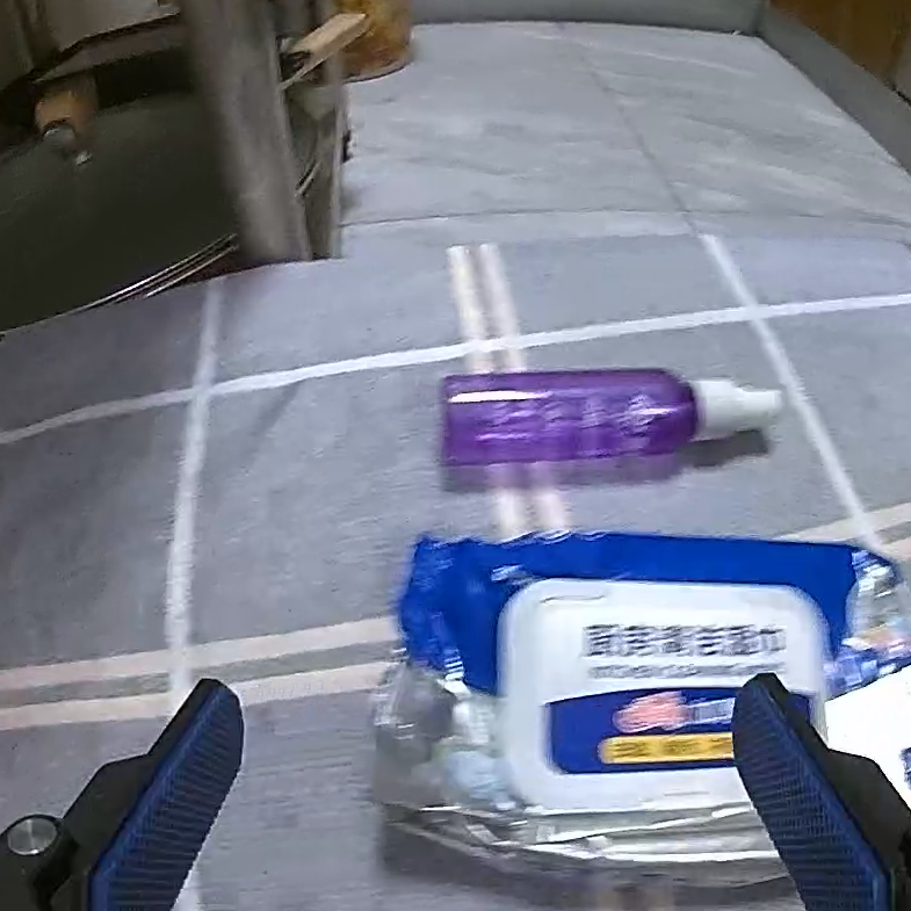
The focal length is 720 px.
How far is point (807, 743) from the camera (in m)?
0.087
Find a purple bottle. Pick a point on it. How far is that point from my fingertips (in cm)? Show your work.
Where the fingertips would meet: at (480, 690), depth ~ 13.1 cm
Purple bottle: at (499, 416), depth ~ 23.7 cm
Forward = object depth - fingertip depth = 23.7 - 13.1 = 10.6 cm
Right of the fingertips ~ 0.6 cm
Down from the fingertips ~ -6.4 cm
Straight-line distance = sqrt(forward**2 + right**2 + down**2) = sqrt(10.6**2 + 0.6**2 + (-6.4)**2) = 12.4 cm
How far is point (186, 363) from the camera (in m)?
0.286
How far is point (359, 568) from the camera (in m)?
0.233
